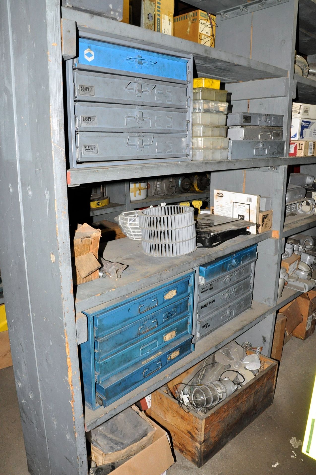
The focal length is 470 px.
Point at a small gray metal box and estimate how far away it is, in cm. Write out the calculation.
Position in the image: (127, 89)
Endpoints: (74, 84), (185, 96)
Size in pixels = sqrt((185 - 74)^2 + (96 - 84)^2) = 112 px
True size: about 41.5 cm
Distance from the camera = focal length * true size / size in pixels = 470 * 41.5 / 112 = 174.2 cm
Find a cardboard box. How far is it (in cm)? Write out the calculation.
Position in the image: (86, 254)
Endpoints: (84, 281), (86, 223)
Size in pixels = sqrt((86 - 84)^2 + (281 - 223)^2) = 58 px
True size: about 22.8 cm
Distance from the camera = focal length * true size / size in pixels = 470 * 22.8 / 58 = 184.8 cm
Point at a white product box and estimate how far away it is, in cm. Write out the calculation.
Position in the image: (237, 206)
Endpoints: (214, 197), (258, 214)
Size in pixels = sqrt((258 - 214)^2 + (214 - 197)^2) = 47 px
True size: about 25.9 cm
Distance from the camera = focal length * true size / size in pixels = 470 * 25.9 / 47 = 259.0 cm
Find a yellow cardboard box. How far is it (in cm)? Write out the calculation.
Position in the image: (195, 27)
Endpoints: (173, 21), (215, 33)
Size in pixels = sqrt((215 - 173)^2 + (33 - 21)^2) = 44 px
True size: about 21.0 cm
Distance from the camera = focal length * true size / size in pixels = 470 * 21.0 / 44 = 224.3 cm
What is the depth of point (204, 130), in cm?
209.5
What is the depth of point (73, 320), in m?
1.705
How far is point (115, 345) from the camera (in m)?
1.896
